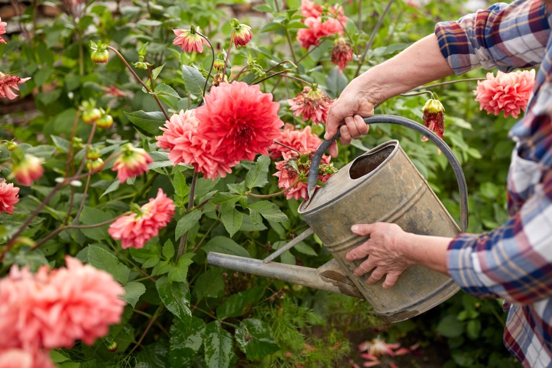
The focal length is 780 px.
Judging by the image, how wide do you think the metal watering can at (369, 204) is? Round it.
0.4 meters

narrower than 0.34 meters, the watering can handle at (412, 127)? (yes/no)
yes

Sanity check: how long is the watering can spout really? Round it.
0.3 meters

The dahlia stem at (140, 81) from the watering can spout at (291, 273), distance? Round it.
0.5 meters

